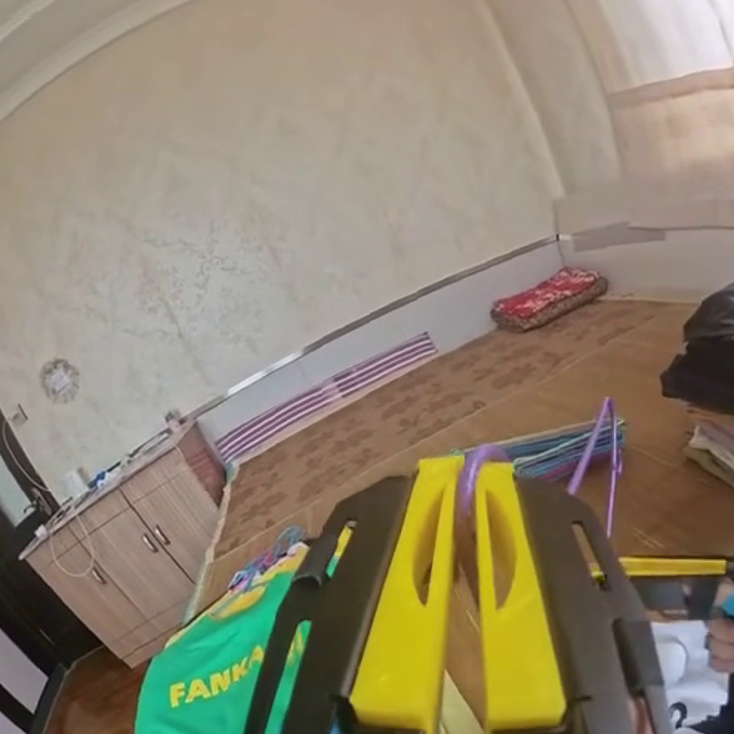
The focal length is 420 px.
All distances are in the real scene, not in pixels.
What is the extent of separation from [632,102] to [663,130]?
0.874 ft

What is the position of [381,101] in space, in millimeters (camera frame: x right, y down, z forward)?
(4, -1753, 2539)

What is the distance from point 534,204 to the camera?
2.782 meters

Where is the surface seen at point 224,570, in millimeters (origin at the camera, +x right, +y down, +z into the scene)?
(-566, 718, 1416)

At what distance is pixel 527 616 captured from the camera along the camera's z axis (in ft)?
0.208

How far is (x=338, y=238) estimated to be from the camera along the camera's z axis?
2.630 m

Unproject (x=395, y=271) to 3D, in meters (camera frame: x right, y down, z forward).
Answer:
(0.171, -0.617, 2.709)

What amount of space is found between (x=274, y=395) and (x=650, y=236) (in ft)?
8.018

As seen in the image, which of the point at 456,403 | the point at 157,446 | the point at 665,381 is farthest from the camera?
the point at 157,446

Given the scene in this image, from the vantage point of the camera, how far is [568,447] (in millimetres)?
911

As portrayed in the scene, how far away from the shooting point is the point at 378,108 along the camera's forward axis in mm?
2541

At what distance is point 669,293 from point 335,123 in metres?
2.250

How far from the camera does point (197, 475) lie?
86.36 inches

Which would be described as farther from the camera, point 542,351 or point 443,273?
point 443,273

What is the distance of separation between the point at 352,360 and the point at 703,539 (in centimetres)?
232.5

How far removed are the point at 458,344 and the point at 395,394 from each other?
68.7 centimetres

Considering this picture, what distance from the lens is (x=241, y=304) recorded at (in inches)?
102.36

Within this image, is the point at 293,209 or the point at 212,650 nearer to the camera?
the point at 212,650

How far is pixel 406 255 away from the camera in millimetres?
2706

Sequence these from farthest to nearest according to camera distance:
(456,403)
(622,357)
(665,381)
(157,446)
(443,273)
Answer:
(443,273) > (157,446) > (456,403) > (622,357) > (665,381)

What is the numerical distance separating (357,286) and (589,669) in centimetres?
270.1

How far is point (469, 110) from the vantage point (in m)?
2.621

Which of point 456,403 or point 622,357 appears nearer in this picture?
point 622,357
